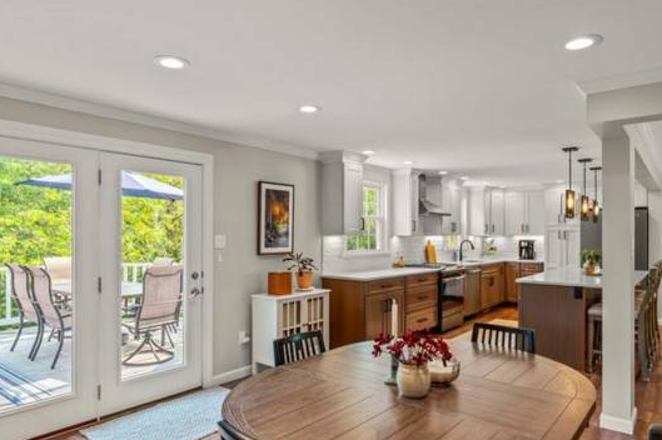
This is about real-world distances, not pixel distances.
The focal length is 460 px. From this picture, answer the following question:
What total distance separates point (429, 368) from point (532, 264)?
7407 millimetres

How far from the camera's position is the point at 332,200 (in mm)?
5202

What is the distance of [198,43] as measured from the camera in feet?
7.54

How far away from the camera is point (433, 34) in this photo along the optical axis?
2.17m

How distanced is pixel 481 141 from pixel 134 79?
10.6ft

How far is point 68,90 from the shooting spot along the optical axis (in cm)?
305

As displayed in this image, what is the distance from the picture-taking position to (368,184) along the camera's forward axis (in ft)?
20.2

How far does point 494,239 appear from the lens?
369 inches

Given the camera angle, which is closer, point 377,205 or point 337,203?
point 337,203

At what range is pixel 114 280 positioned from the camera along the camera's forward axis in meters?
3.47

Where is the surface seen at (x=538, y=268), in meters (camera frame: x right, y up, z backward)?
(3.93, -0.92, -8.53)

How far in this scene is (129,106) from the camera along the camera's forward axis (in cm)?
343

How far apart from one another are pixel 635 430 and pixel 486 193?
6.10m

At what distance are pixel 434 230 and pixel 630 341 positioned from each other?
168 inches

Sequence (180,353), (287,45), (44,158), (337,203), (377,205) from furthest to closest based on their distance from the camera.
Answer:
(377,205) → (337,203) → (180,353) → (44,158) → (287,45)

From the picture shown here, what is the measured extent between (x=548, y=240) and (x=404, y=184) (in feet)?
12.5

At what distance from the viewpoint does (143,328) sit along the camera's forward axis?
368 cm

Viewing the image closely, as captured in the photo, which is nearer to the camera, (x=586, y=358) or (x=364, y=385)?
(x=364, y=385)

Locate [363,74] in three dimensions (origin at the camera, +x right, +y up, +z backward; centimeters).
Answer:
(19, 85, -273)

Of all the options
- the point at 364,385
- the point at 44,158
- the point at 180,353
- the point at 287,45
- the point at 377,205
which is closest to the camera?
the point at 364,385

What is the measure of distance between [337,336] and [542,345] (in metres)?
2.17

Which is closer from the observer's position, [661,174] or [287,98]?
[287,98]

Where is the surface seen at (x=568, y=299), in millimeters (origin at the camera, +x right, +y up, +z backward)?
(2341, -786, -4422)
